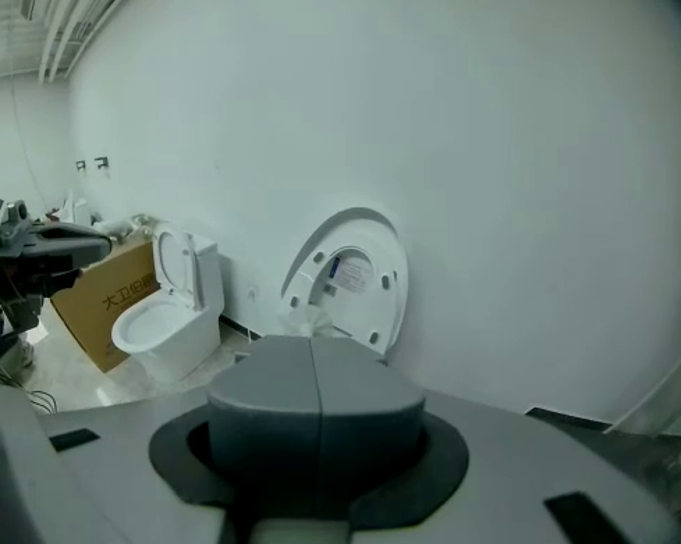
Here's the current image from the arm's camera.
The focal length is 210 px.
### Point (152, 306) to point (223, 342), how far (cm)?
51.6 centimetres

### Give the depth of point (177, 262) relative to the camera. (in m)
0.846 metres

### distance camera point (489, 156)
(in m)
0.522 metres

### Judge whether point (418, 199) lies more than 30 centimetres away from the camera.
Yes

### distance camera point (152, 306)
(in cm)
90.6 centimetres

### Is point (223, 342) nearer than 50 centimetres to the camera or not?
No

